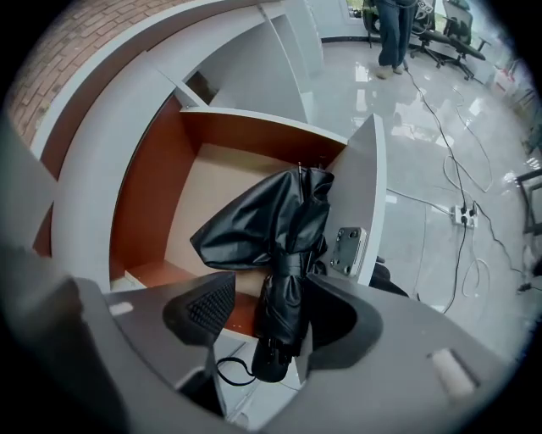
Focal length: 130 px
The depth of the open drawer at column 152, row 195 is 16.4 centimetres.
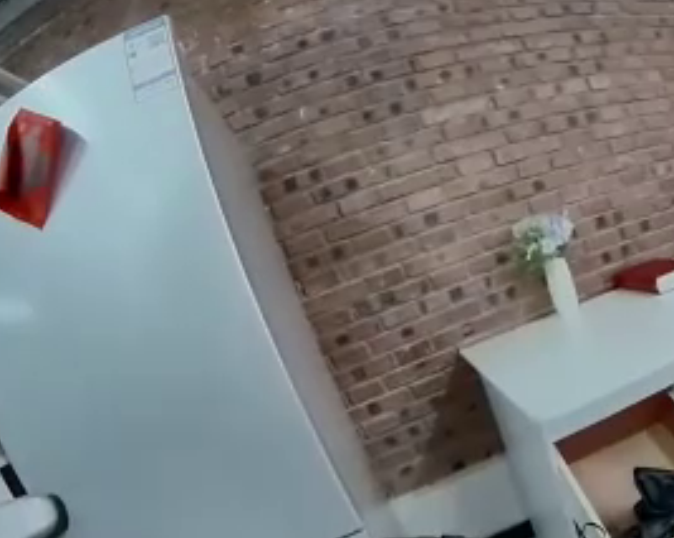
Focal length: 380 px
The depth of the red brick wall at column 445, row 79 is 116.1 centimetres.
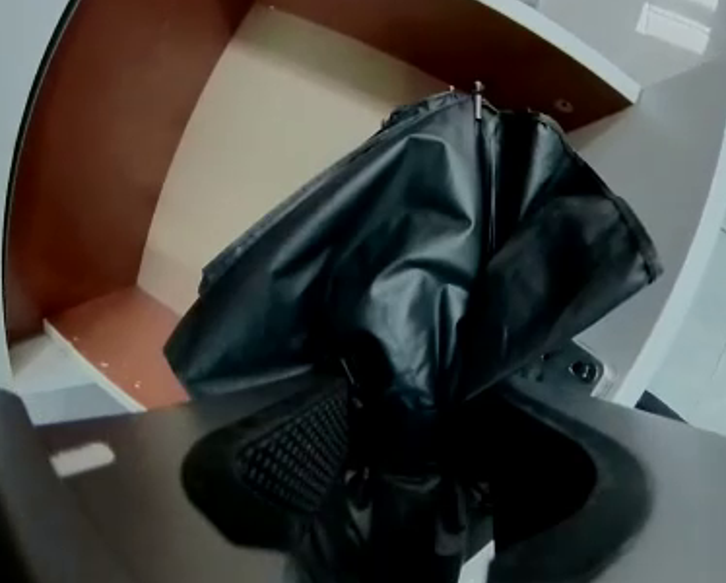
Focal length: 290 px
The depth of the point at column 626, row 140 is 10.8 centimetres.
